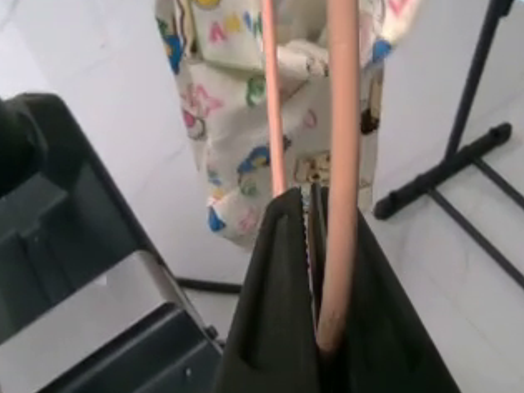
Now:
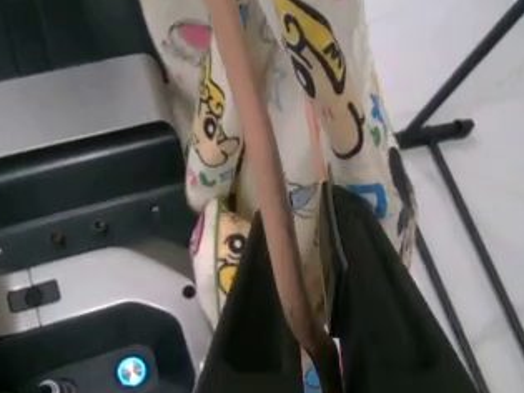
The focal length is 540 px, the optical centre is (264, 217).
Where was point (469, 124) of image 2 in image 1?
[506, 127]
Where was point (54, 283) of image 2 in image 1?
out of view
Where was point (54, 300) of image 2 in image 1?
out of view
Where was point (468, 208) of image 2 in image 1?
out of view
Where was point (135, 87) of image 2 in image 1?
[140, 281]
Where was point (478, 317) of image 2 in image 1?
out of view
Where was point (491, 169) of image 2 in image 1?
out of view
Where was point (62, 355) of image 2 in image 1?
out of view
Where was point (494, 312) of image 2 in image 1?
out of view
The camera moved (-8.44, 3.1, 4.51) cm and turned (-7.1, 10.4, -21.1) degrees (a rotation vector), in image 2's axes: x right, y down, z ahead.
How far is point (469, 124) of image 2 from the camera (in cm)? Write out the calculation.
In image 1: (506, 127)
Lens distortion: small
Without the rotation = (506, 127) rotated by (7.1, -10.4, 21.1) degrees = (428, 139)
Parallax in x = 428 - 469 = -41 px
Pixels from centre = 428 - 264 = 164 px
Depth = (focal length * move right - pixels from centre * move ahead) / parallax = (540 * (-8.44) - 164 * 4.51) / (-41) = (-4557.6 - 739.64) / (-41) = -5297.24 / (-41) = 129.2 cm
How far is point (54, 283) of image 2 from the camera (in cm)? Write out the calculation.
In image 1: out of view, so can't triangulate
Depth by eye ~ 29.9 cm
